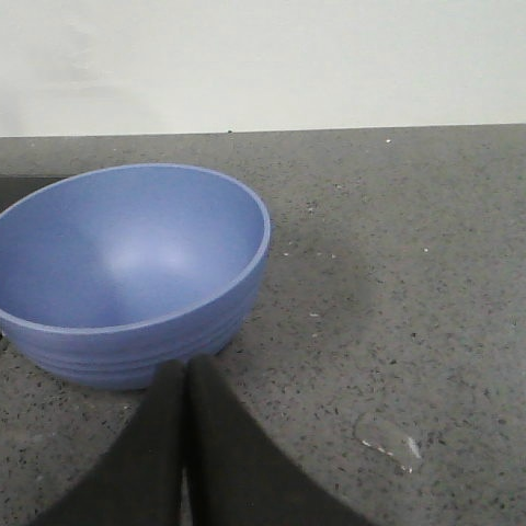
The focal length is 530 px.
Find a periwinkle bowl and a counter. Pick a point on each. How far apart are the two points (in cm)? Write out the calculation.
Periwinkle bowl: pixel (121, 269), depth: about 32.8 cm
Counter: pixel (447, 285), depth: about 31.8 cm
Gap in the image plane: about 19.4 cm
Depth gap = 32.8 - 31.8 = 1.0 cm
Straight-line distance = sqrt(gap in the image plane^2 + depth gap^2) = sqrt(19.4^2 + 1.0^2) = 19.4 cm
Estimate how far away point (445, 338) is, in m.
0.284
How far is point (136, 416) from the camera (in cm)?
8.8
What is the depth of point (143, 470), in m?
0.073
